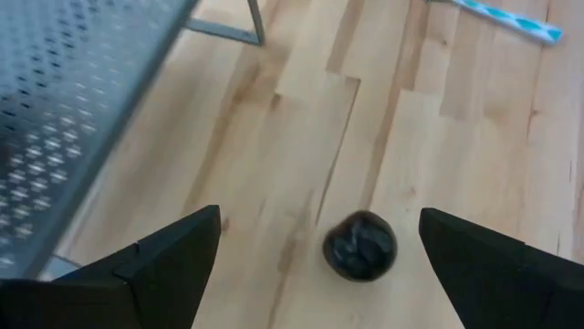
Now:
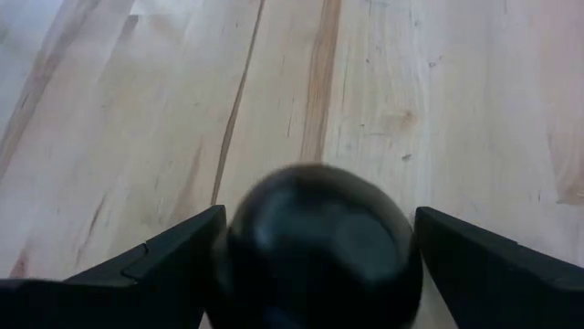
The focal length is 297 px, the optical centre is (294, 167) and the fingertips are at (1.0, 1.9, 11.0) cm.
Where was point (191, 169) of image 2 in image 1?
[309, 194]
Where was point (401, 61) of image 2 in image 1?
[414, 163]
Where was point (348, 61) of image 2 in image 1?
[390, 156]
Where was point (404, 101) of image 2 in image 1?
[412, 183]
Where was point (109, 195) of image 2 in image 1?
[268, 198]
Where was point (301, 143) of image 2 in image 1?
[363, 191]
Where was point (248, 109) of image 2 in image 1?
[340, 169]
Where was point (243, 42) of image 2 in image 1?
[338, 132]
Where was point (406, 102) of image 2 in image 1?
[413, 184]
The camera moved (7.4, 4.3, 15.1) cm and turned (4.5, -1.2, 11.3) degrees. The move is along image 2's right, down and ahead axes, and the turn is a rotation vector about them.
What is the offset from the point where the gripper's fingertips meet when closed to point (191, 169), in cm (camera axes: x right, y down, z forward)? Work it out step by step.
In image 1: (309, 194)
Lens distortion: small
Without the rotation = (309, 194) rotated by (-4.5, 1.2, -11.3) degrees = (323, 214)
Shift in x = 323 - 191 = 132 px
Pixels from centre = 323 - 294 = 29 px
Depth = (focal length * move right - pixels from centre * move ahead) / shift = (297 * 7.4 - 29 * 15.1) / 132 = (2197.8 - 437.9) / 132 = 1759.9 / 132 = 13.3 cm
Right of the camera = (x - centre x) * depth / focal length = (191 - 294) * 13.3 / 297 = -4.6 cm
Down from the camera = (y - centre y) * depth / focal length = (169 - 167) * 13.3 / 297 = 0.1 cm
Offset = (right, down, depth) - fingertips = (-4.6, 0.1, 13.3) - (1.0, 1.9, 11.0) = (-5.6, -1.8, 2.3) cm
Would the fingertips close on that exact spot? no
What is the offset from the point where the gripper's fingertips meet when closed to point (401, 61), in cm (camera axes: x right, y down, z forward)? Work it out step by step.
In image 1: (414, 163)
Lens distortion: small
Without the rotation = (414, 163) rotated by (-4.5, 1.2, -11.3) degrees = (420, 162)
Shift in y = 162 - 61 = 101 px
Pixels from centre = 162 - 167 = -5 px
Depth = (focal length * move down - pixels from centre * move ahead) / shift = (297 * 4.3 - (-5) * 15.1) / 101 = (1277.1 - (-75.5)) / 101 = 1352.6 / 101 = 13.4 cm
Right of the camera = (x - centre x) * depth / focal length = (401 - 294) * 13.4 / 297 = 4.8 cm
Down from the camera = (y - centre y) * depth / focal length = (61 - 167) * 13.4 / 297 = -4.8 cm
Offset = (right, down, depth) - fingertips = (4.8, -4.8, 13.4) - (1.0, 1.9, 11.0) = (3.8, -6.7, 2.4) cm
Would the fingertips close on that exact spot? no
